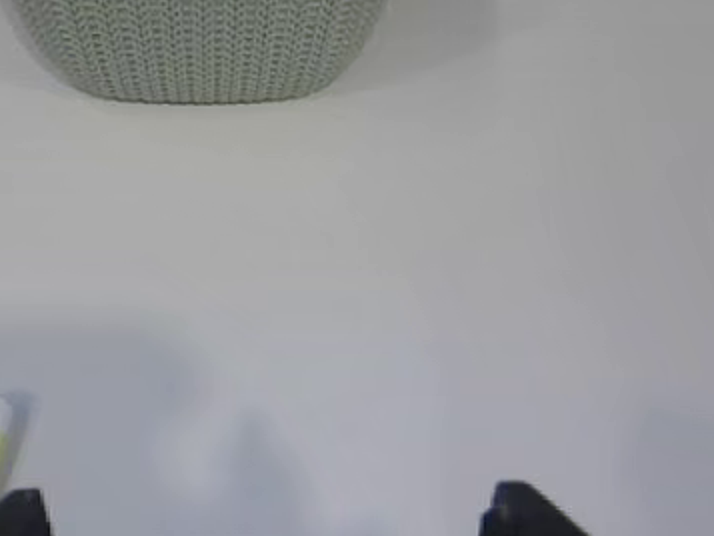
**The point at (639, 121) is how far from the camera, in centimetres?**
approximately 40.6 cm

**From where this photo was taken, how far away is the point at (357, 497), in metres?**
approximately 0.317 m

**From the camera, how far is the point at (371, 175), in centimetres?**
approximately 37.9 cm

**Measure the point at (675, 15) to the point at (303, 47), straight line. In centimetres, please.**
approximately 17.6 cm

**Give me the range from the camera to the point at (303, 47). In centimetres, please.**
approximately 35.2 cm

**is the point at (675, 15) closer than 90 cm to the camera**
yes

